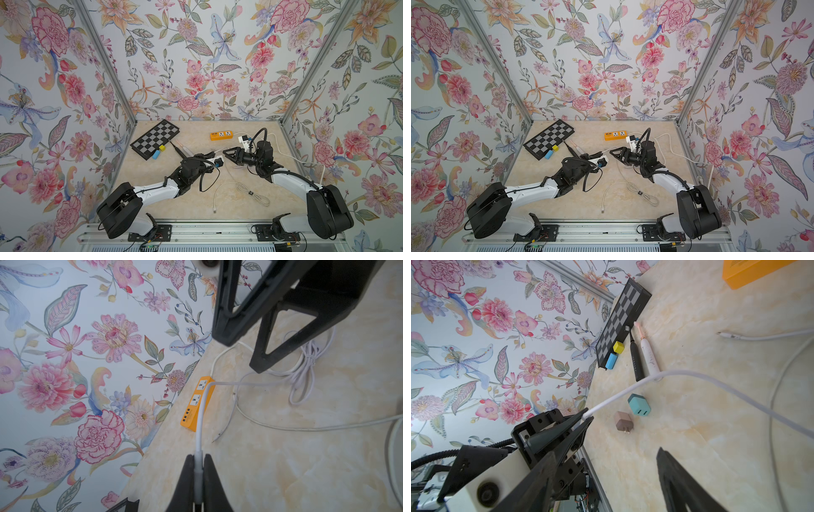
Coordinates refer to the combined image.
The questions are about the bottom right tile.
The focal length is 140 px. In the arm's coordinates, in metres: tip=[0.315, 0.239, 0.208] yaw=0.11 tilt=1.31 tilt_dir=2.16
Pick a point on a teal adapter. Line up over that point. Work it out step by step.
Teal adapter: at (638, 405)
Spot straight below the gripper: (744, 470)
Error right in the image ≈ -0.135 m
Error up in the image ≈ 0.124 m
Image right, in the arm's axes = (cos(yaw), sin(yaw)) = (cos(0.11), sin(0.11)) = (0.994, 0.110)
Image up, in the arm's axes = (-sin(yaw), cos(yaw)) = (-0.110, 0.994)
Move = error right · image right + error up · image up = -0.135 · (0.994, 0.110) + 0.124 · (-0.110, 0.994) = (-0.148, 0.108) m
Target = tip + move = (0.315, 0.239) + (-0.148, 0.108) = (0.167, 0.347) m
Length of the move = √((-0.148)² + 0.108²) = 0.183 m
Lined up before moving (within 0.02 m)? 0.183 ≥ 0.02, so no
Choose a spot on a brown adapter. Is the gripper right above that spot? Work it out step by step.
Brown adapter: at (623, 423)
Spot straight below the gripper: (744, 470)
Error right in the image ≈ -0.204 m
Error up in the image ≈ 0.102 m
Image right, in the arm's axes = (cos(yaw), sin(yaw)) = (cos(0.11), sin(0.11)) = (0.994, 0.110)
Image up, in the arm's axes = (-sin(yaw), cos(yaw)) = (-0.110, 0.994)
Move = error right · image right + error up · image up = -0.204 · (0.994, 0.110) + 0.102 · (-0.110, 0.994) = (-0.214, 0.079) m
Target = tip + move = (0.315, 0.239) + (-0.214, 0.079) = (0.101, 0.318) m
Length of the move = √((-0.214)² + 0.079²) = 0.228 m
Lined up (within 0.02 m)? 0.228 ≥ 0.02, so no
